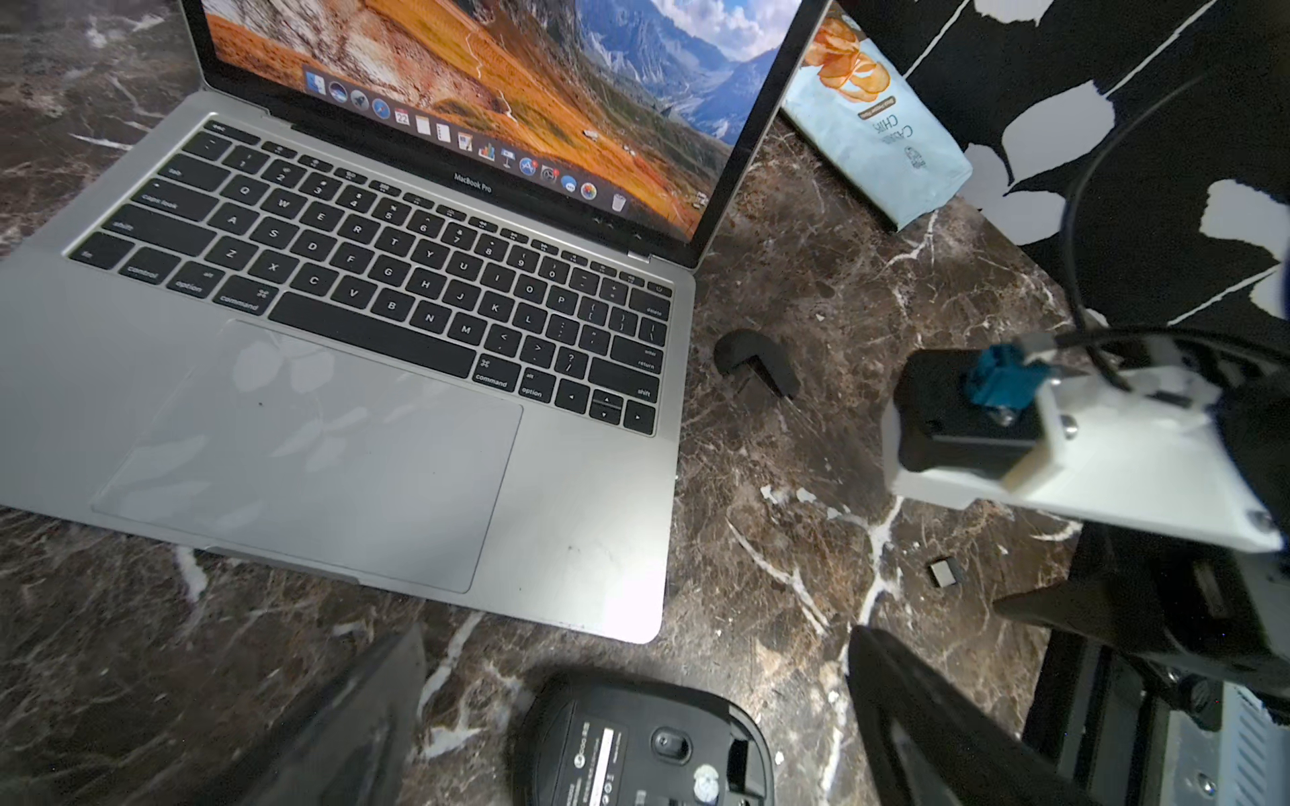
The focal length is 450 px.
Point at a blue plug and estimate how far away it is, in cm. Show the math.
Location: (1006, 375)
Endpoints: (988, 410), (1022, 353)
Size in pixels = √((1022 - 988)² + (410 - 353)²) = 66 px
Real size ≈ 1.6 cm
Distance = focal length × real size / size in pixels = 450 × 1.6 / 66 = 10.9 cm
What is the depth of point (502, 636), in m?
0.191
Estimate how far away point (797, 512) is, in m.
0.258
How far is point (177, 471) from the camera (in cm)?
17.6
